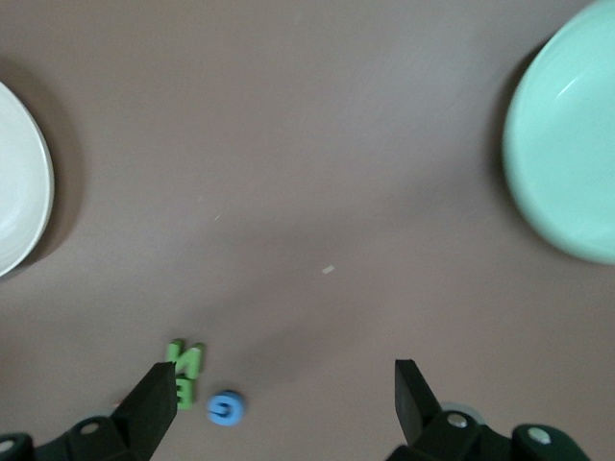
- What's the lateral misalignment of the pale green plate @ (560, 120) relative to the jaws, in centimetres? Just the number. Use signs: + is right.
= +21.8
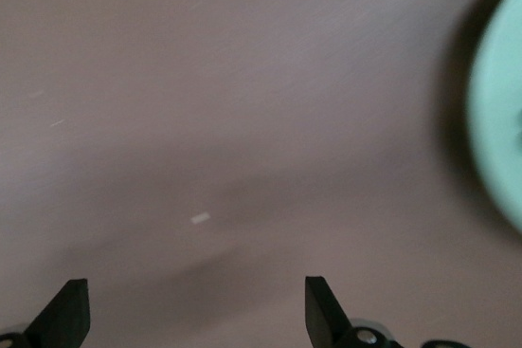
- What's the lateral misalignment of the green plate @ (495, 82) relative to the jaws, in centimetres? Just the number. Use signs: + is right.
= +17.5
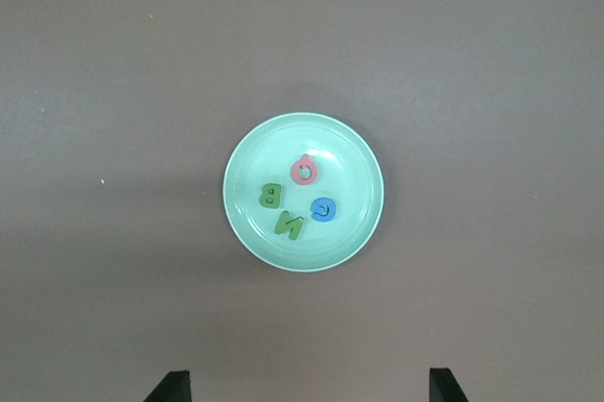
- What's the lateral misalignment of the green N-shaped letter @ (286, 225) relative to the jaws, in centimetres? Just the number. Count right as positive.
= -5.1
